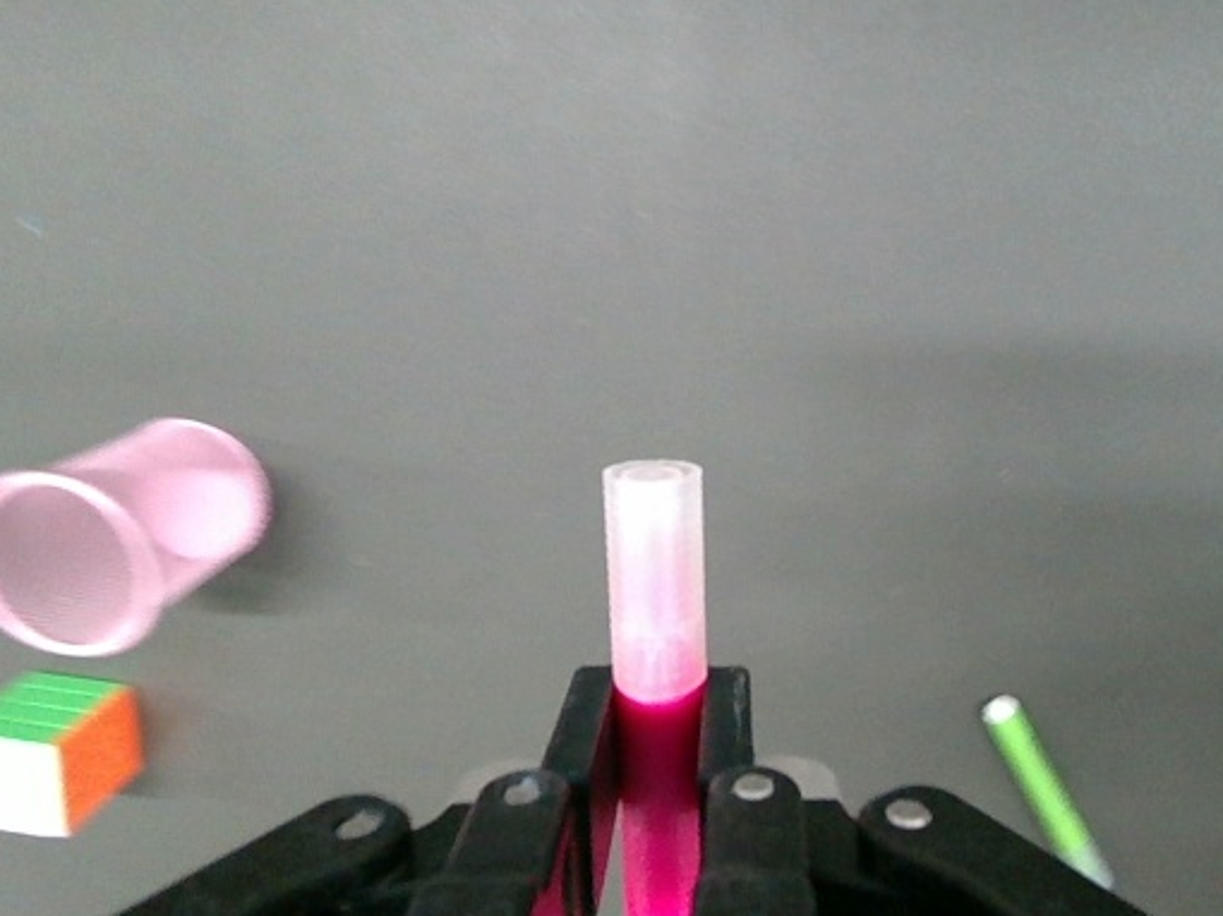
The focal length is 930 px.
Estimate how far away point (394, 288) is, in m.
0.466
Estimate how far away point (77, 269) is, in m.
0.480
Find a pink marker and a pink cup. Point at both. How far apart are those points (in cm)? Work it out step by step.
Pink marker: at (653, 497), depth ≈ 14.1 cm
Pink cup: at (77, 550), depth ≈ 46.6 cm
Gap across the image ≈ 32.1 cm
Depth gap = 46.6 − 14.1 = 32.5 cm
Straight-line distance = √(gap across the image² + depth gap²) = √(32.1² + 32.5²) = 45.7 cm
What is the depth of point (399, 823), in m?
0.111
